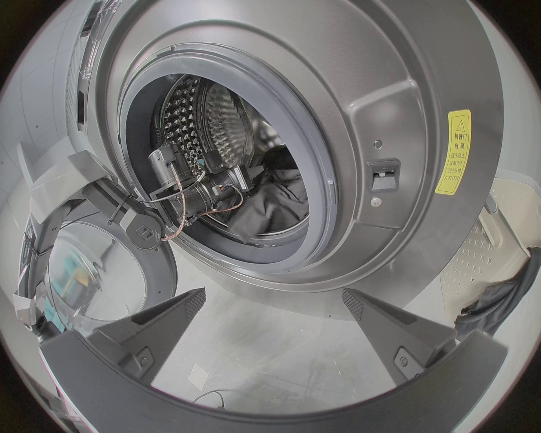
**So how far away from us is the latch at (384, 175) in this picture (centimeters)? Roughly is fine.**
8

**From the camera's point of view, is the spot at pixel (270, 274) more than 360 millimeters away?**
No.

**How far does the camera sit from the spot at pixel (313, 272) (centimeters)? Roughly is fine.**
20

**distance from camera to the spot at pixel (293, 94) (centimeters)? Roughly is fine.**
7

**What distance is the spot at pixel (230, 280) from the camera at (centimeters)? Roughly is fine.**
40

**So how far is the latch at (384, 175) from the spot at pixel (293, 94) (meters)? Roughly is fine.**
0.08

